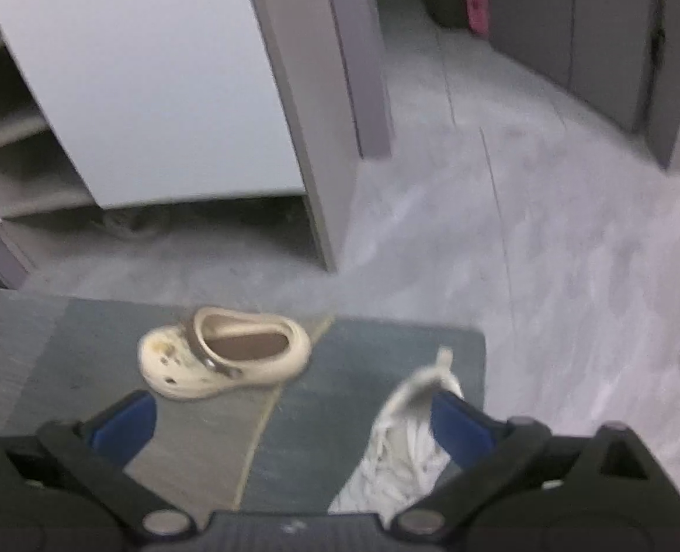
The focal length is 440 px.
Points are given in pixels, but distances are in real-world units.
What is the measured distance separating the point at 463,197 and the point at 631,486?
2.614 ft

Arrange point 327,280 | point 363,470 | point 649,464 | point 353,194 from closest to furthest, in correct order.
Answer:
1. point 649,464
2. point 363,470
3. point 327,280
4. point 353,194

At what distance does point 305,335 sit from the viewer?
2.001 ft

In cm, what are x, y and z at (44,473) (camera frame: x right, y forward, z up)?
(-6.2, 7.0, -4.2)

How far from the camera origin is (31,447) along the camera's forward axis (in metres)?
0.070

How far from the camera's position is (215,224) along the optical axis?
87.6cm

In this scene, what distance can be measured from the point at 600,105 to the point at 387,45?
80.3cm

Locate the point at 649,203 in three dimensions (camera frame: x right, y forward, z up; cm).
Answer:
(65.0, 73.2, 15.6)

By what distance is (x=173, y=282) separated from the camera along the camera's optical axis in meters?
0.783

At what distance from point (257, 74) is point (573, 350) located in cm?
56.6

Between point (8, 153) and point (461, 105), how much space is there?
1150 millimetres

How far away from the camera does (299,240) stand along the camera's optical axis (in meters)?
0.801

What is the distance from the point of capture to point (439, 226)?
76.8 centimetres

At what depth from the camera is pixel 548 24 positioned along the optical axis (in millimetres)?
1001

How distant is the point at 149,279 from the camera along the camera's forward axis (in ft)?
2.624

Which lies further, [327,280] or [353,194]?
[353,194]

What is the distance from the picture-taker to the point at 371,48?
76.4 cm

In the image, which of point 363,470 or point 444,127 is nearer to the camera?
point 363,470

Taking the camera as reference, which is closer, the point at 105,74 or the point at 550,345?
the point at 105,74

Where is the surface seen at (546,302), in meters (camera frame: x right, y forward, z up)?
(0.323, 0.626, -0.038)

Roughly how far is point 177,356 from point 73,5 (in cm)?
51.6

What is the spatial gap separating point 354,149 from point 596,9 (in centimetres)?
75.8

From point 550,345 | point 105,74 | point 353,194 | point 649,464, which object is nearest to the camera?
point 649,464
